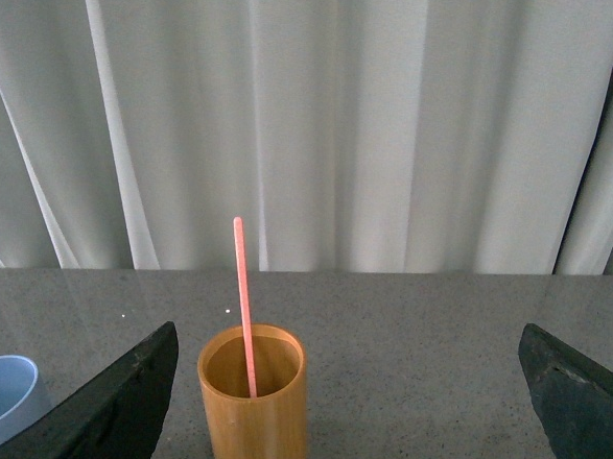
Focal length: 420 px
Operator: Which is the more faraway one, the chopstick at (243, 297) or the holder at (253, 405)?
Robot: the chopstick
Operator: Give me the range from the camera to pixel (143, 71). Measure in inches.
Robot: approx. 19.9 in
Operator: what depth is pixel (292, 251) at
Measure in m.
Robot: approx. 0.636 m
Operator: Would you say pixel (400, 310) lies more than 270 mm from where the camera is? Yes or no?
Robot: yes
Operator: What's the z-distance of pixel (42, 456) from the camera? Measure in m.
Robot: approx. 0.059 m
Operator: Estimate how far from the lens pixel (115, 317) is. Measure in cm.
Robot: approx. 55.9 cm
